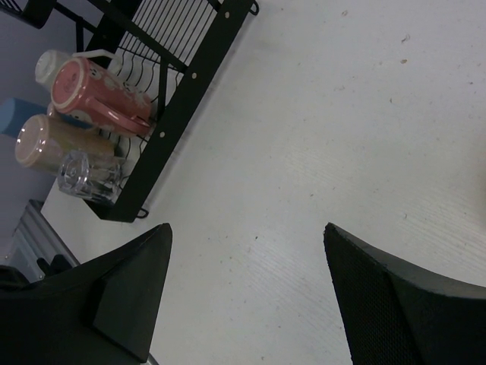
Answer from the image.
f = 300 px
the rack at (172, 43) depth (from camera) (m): 0.518
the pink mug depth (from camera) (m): 0.399
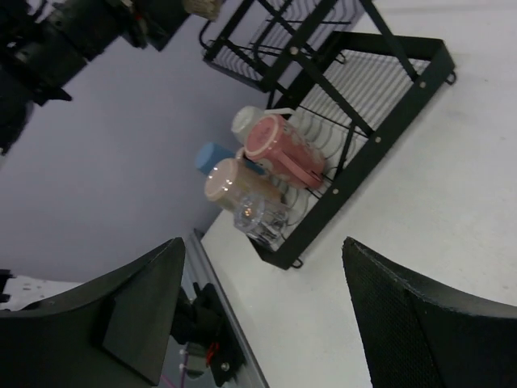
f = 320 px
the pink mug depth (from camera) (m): 0.480
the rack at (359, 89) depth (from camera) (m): 0.586
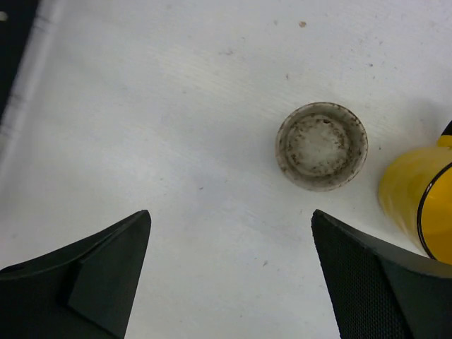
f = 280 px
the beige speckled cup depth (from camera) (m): 0.243
